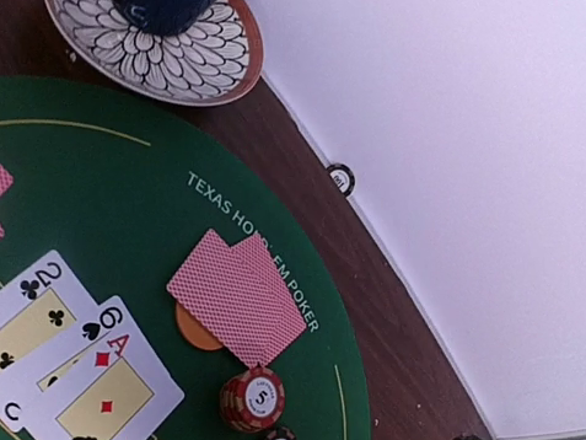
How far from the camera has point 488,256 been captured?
442mm

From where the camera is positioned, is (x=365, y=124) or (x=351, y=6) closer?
(x=351, y=6)

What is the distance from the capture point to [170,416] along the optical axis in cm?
22.9

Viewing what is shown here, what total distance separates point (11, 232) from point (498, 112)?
0.41 metres

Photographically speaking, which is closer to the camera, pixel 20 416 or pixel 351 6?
pixel 20 416

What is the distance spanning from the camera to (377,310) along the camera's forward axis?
16.63 inches

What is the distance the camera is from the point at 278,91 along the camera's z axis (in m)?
0.44

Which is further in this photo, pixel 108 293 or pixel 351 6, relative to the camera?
pixel 351 6

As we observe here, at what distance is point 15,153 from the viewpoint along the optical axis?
0.21 metres

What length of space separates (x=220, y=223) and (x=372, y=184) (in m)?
0.21

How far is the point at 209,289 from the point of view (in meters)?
0.28

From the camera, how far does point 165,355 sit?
0.24m

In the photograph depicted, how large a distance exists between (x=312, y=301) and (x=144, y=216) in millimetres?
162

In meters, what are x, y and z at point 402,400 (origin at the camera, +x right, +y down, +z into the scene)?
(0.119, 0.189, 0.406)

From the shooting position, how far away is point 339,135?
1.475ft

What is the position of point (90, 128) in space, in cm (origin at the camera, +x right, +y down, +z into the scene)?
(-13.6, -6.4, 25.5)

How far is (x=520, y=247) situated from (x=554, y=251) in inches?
1.62
